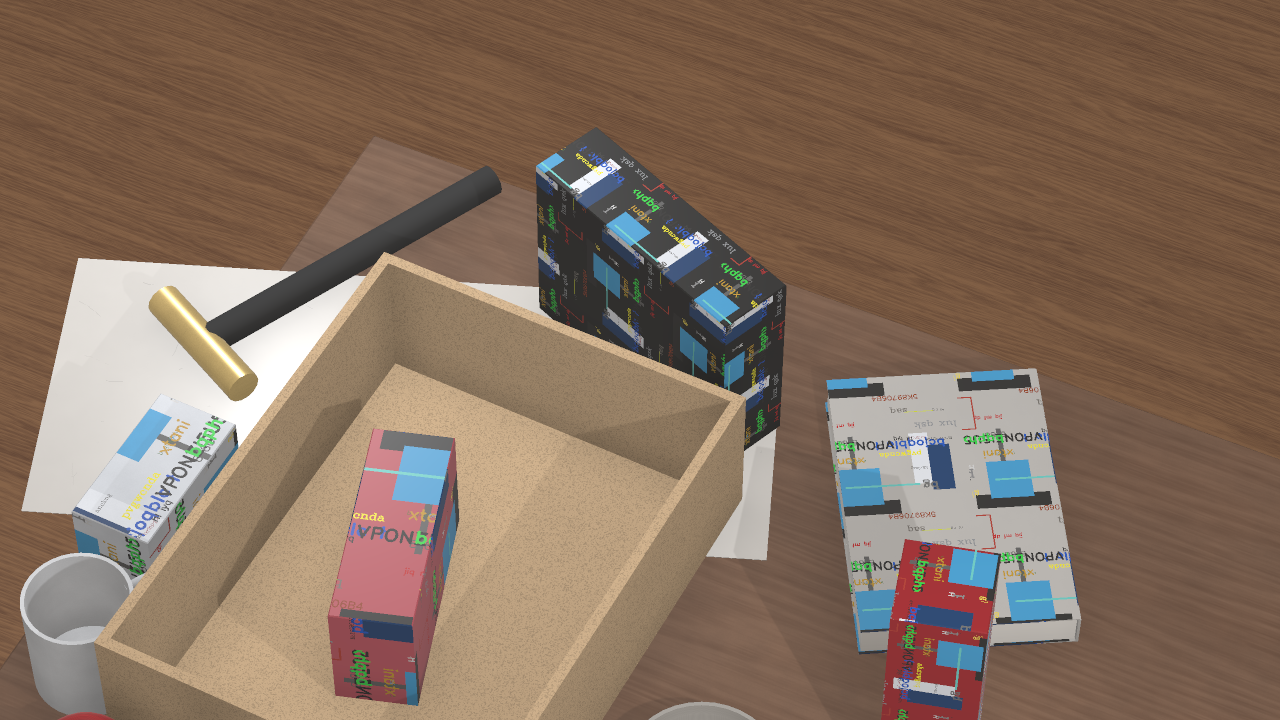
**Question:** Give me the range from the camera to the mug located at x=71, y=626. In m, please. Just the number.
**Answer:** 2.85

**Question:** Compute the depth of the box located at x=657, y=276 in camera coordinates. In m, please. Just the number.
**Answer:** 2.87

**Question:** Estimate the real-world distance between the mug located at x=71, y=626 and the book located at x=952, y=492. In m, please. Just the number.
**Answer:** 0.65

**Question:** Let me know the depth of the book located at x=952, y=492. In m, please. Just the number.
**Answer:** 2.91

